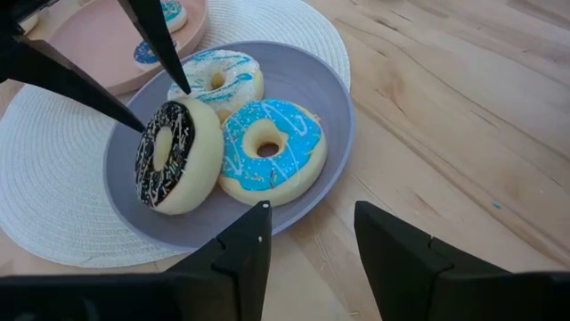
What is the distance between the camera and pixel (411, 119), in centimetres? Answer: 23.1 centimetres.
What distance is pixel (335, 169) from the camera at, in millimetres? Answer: 187 millimetres.
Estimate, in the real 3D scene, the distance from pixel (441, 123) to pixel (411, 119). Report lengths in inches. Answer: 0.9 inches.
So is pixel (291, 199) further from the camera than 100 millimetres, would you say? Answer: Yes.
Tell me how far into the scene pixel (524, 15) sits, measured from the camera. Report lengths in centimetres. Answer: 27.3 centimetres.
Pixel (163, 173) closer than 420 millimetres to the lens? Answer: Yes.
